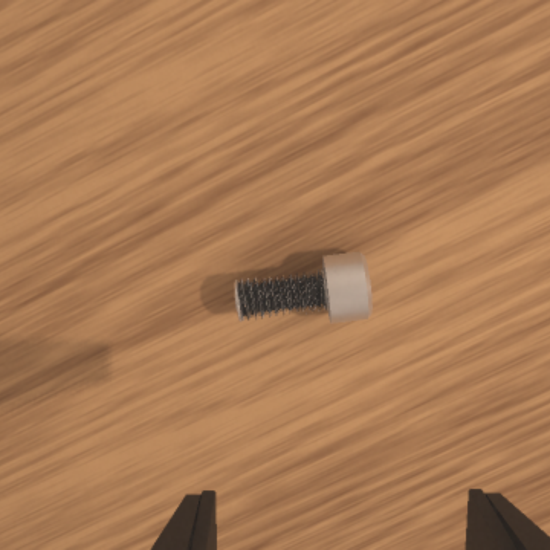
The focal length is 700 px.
left or right of the gripper, point [12, 216]?
Answer:
left
how far to strafe and how far to raise or lower to aim at point [298, 17]
Measure in centimeters. Use signs: + is right and down.
Answer:
-0.3, -8.7
Along the gripper frame's vertical axis, how far is the bolt from where the gripper points in centimeters? Use signs: + is down.
Answer:
-1.7
how far up or down should you move the gripper, in its own frame, to line up on point [12, 216] in centimeters? Positive means down.
Answer:
-3.4
Depth estimate for the bolt, please. Measure in centimeters.
Answer:
18.1
